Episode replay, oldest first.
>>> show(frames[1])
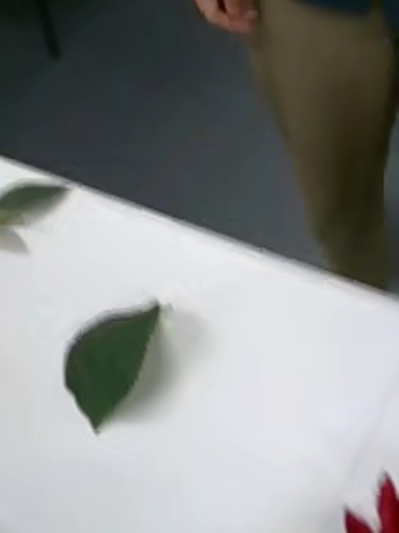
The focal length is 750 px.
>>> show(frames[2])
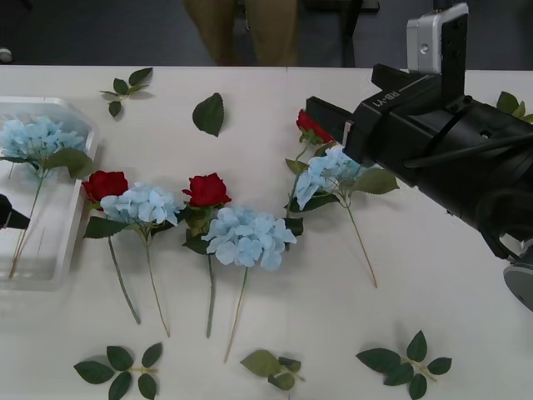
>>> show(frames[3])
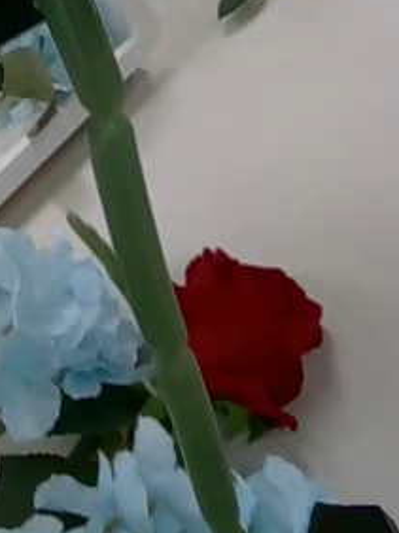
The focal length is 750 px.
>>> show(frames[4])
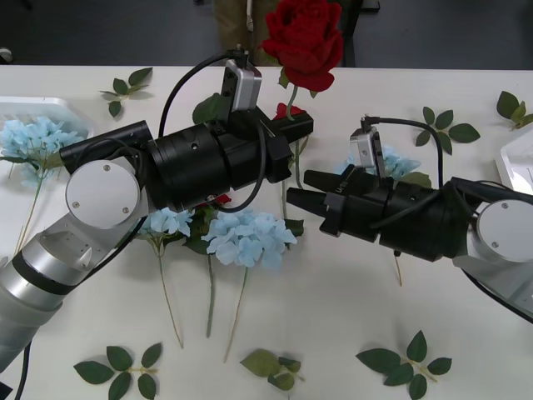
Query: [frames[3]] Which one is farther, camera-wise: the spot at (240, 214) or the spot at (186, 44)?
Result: Farther: the spot at (186, 44)
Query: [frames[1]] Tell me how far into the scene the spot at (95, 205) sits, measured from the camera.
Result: The depth is 67.3 centimetres.
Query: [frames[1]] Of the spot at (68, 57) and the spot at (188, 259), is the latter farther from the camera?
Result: No.
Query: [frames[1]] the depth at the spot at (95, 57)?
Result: The depth is 211.5 centimetres.
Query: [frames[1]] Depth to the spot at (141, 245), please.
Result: I'd estimate 63.6 centimetres.
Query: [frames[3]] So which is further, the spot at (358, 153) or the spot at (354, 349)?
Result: The spot at (358, 153) is the more distant one.
